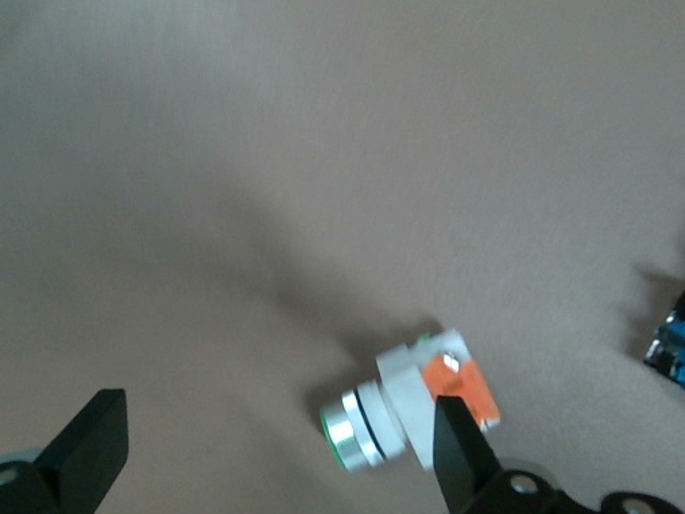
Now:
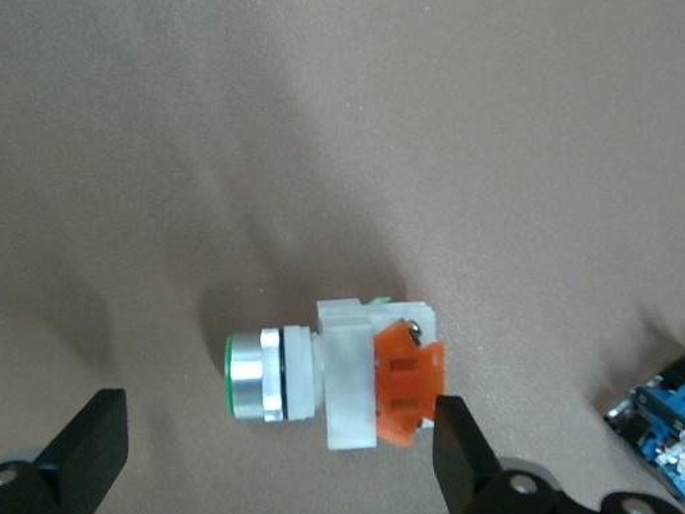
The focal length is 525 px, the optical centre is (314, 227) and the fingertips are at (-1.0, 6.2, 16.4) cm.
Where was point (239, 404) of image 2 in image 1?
[346, 458]
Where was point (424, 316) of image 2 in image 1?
[455, 341]
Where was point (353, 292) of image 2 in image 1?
[400, 339]
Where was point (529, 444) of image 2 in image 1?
[590, 406]
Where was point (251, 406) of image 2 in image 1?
[355, 457]
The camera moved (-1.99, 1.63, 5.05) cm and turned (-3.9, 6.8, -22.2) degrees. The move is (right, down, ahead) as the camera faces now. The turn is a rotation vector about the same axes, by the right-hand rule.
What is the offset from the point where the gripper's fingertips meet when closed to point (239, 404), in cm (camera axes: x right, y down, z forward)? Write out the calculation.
Match in image 1: (346, 458)
Lens distortion: small
Without the rotation = (346, 458) rotated by (3.9, -6.8, 22.2) degrees = (204, 403)
Shift in x = 204 - 239 = -35 px
Pixels from centre = 204 - 314 = -110 px
Depth = (focal length * move right - pixels from centre * move ahead) / shift = (525 * (-1.99) - (-110) * 5.05) / (-35) = (-1044.75 - (-555.5)) / (-35) = -489.25 / (-35) = 14.0 cm
Right of the camera = (x - centre x) * depth / focal length = (239 - 314) * 14.0 / 525 = -2.0 cm
Down from the camera = (y - centre y) * depth / focal length = (404 - 227) * 14.0 / 525 = 4.7 cm
Offset = (right, down, depth) - fingertips = (-2.0, 4.7, 14.0) - (-1.0, 6.2, 16.4) = (-1.0, -1.5, -2.4) cm
Between the fingers? maybe
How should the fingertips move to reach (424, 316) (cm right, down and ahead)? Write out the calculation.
Match in image 1: (455, 341)
Lens distortion: small
Without the rotation = (455, 341) rotated by (3.9, -6.8, 22.2) degrees = (345, 334)
Shift in x = 345 - 424 = -79 px
Pixels from centre = 345 - 314 = 31 px
Depth = (focal length * move right - pixels from centre * move ahead) / shift = (525 * (-1.99) - 31 * 5.05) / (-79) = (-1044.75 - 156.55) / (-79) = -1201.3 / (-79) = 15.2 cm
Right of the camera = (x - centre x) * depth / focal length = (424 - 314) * 15.2 / 525 = 3.2 cm
Down from the camera = (y - centre y) * depth / focal length = (316 - 227) * 15.2 / 525 = 2.6 cm
Offset = (right, down, depth) - fingertips = (3.2, 2.6, 15.2) - (-1.0, 6.2, 16.4) = (4.2, -3.6, -1.2) cm
Between the fingers? no
